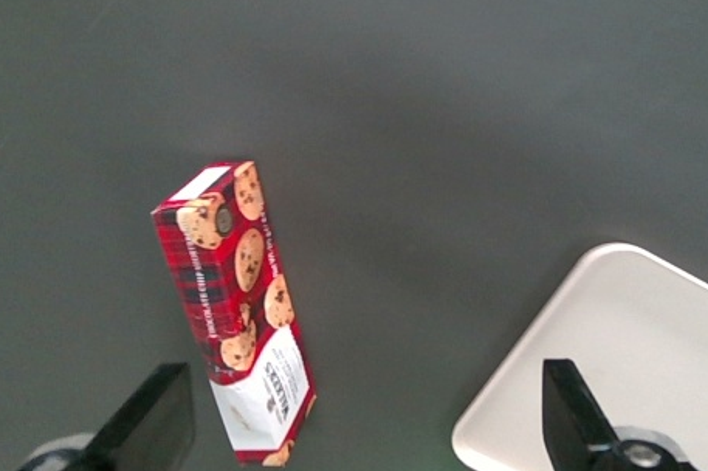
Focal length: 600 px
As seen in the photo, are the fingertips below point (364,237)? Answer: yes
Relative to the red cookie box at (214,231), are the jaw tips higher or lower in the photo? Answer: lower
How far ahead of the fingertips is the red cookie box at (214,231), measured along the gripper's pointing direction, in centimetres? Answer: 27.2 cm
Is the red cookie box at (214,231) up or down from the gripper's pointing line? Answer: down
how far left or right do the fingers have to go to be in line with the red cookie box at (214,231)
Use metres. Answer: 0.127 m left
